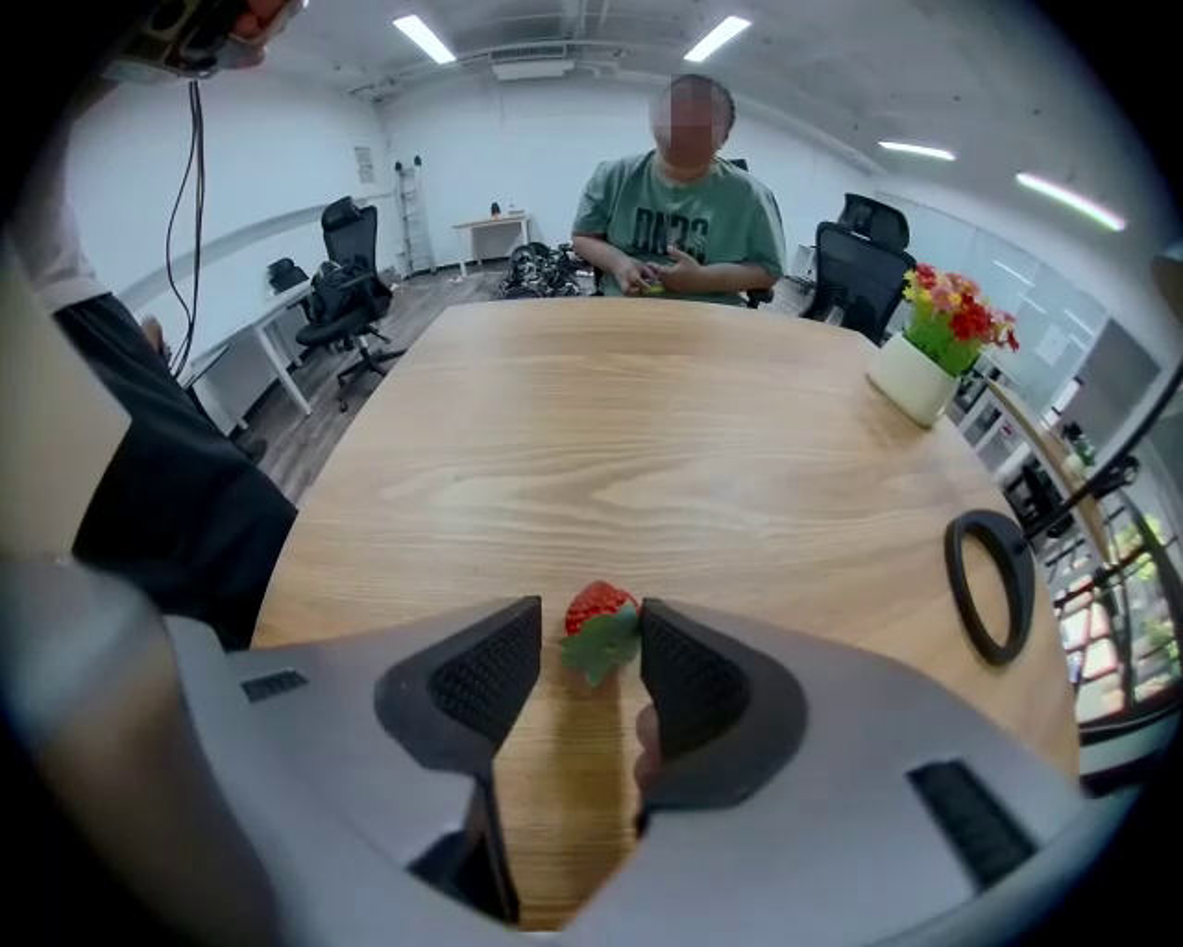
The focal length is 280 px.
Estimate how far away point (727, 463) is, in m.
0.188
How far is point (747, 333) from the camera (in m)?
0.334
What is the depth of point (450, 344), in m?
0.300
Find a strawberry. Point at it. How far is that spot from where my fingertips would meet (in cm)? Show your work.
Where the fingertips would meet: pixel (577, 597), depth: about 10.7 cm
Strawberry: pixel (597, 600), depth: about 11.3 cm
Forward = object depth - fingertip depth = 11.3 - 10.7 = 0.6 cm
Right of the fingertips: about 0.9 cm
Down from the fingertips: about 0.5 cm
Total distance = sqrt(forward^2 + right^2 + down^2) = sqrt(0.6^2 + 0.9^2 + 0.5^2) = 1.2 cm
